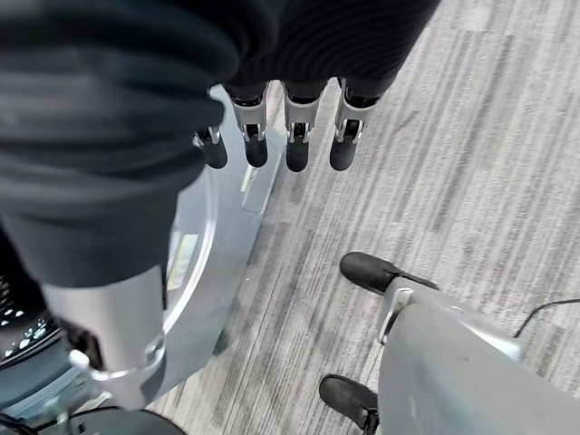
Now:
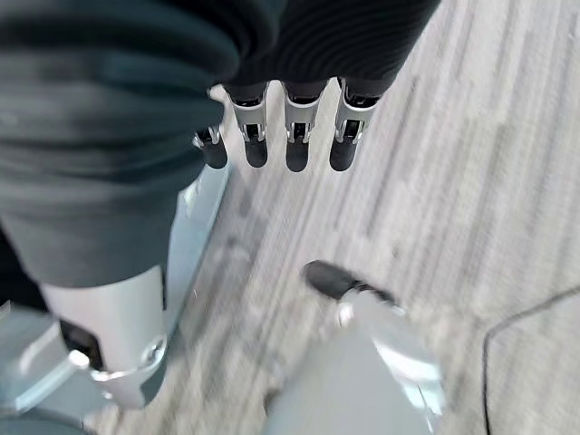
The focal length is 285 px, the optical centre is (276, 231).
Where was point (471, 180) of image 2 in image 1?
[564, 169]
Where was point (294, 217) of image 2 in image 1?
[352, 206]
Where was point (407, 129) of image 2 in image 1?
[490, 105]
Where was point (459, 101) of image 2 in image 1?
[556, 72]
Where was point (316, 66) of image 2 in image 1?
on the gripper
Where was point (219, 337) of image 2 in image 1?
[272, 324]
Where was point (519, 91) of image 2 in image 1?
out of view
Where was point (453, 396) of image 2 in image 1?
hidden
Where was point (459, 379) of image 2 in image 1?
hidden
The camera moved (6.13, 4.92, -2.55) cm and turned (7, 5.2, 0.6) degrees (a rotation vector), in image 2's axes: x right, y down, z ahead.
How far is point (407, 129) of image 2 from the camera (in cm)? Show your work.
In image 1: (490, 105)
Lens distortion: small
Without the rotation = (490, 105) rotated by (-7, -5.2, -0.6) degrees = (443, 149)
Parallax in x = 443 − 407 = 36 px
Pixels from centre = 443 − 276 = 167 px
Depth = (focal length × move right − pixels from centre × move ahead) ÷ parallax = (285 × 6.13 − 167 × (-2.55)) ÷ 36 = (1747.05 − (-425.85)) ÷ 36 = 2172.9 ÷ 36 = 60.4 cm
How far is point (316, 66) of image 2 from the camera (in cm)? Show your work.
In image 1: it moves with the camera, so can't triangulate
Depth by eye ≈ 8.1 cm
